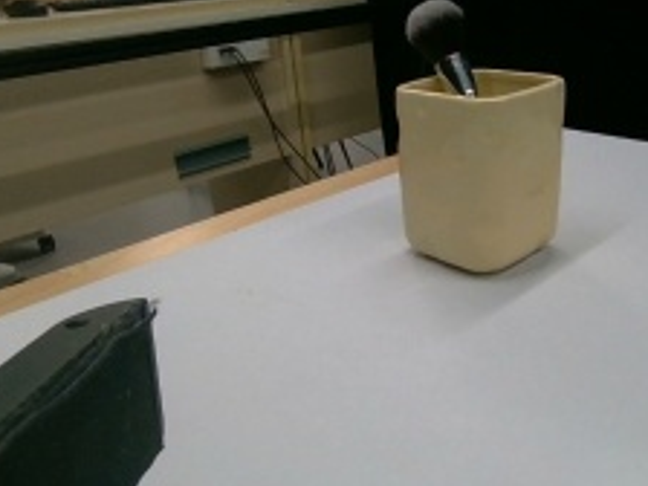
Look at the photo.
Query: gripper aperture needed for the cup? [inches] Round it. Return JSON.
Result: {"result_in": 4}
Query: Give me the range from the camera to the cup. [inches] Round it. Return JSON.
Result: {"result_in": 14}
